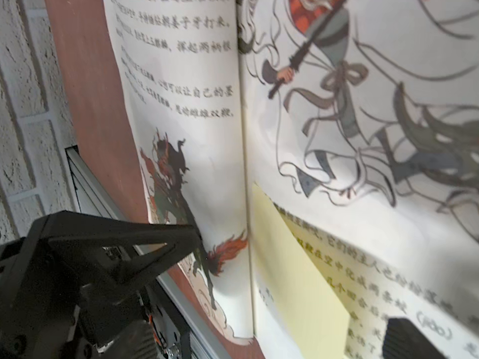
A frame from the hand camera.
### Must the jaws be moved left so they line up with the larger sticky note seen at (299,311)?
No.

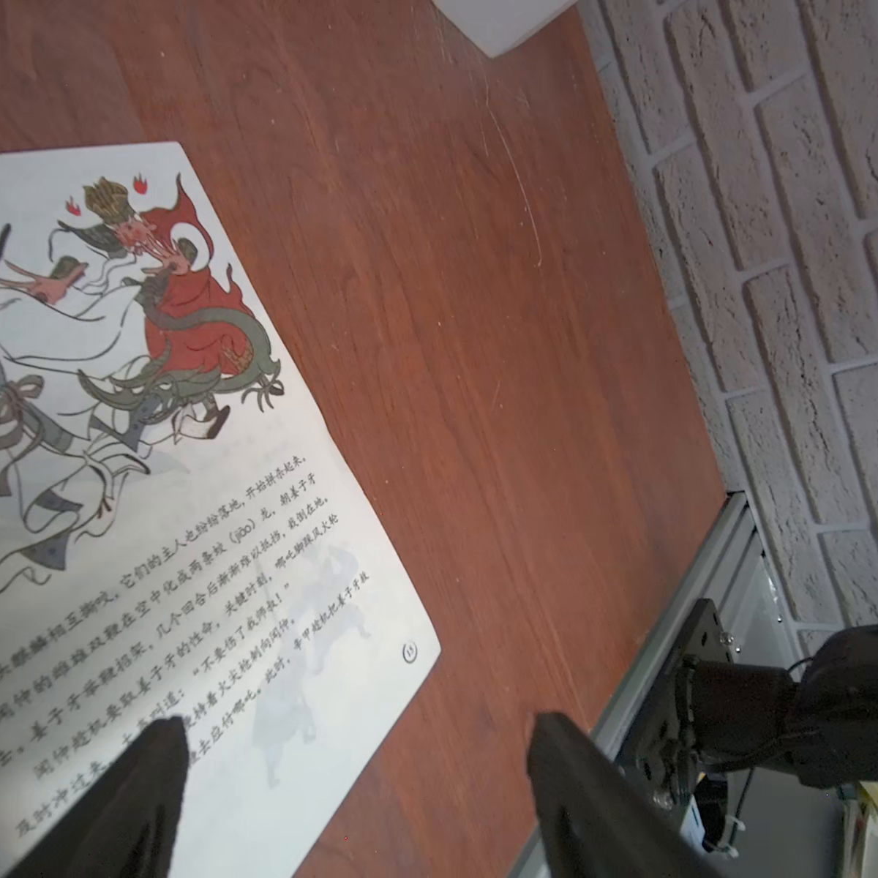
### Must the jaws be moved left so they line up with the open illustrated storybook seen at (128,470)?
Yes.

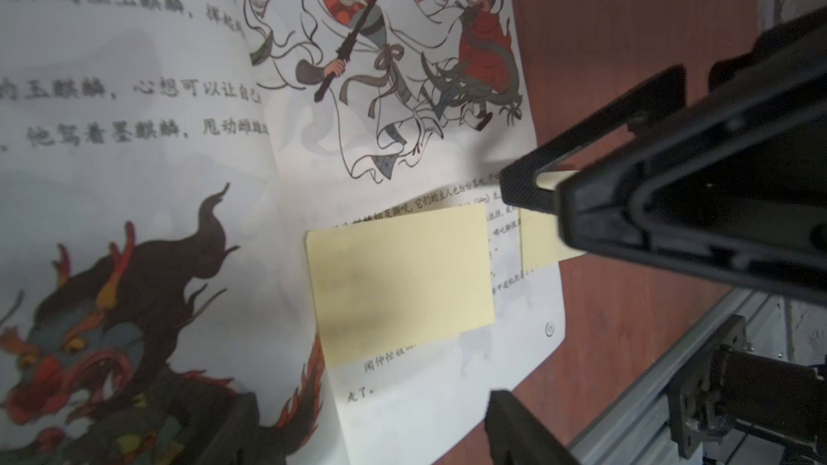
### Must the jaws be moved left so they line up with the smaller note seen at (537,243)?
No.

